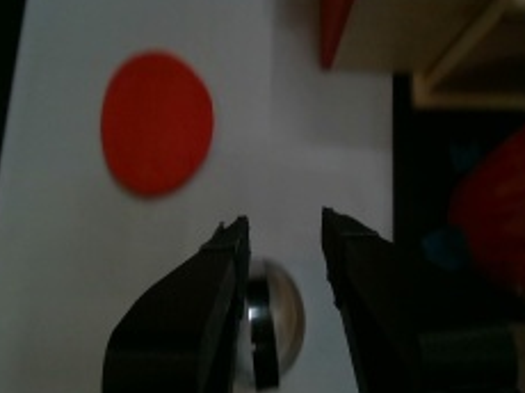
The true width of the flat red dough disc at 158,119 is 8.0 centimetres.
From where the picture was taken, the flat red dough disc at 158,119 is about 25.8 centimetres away.
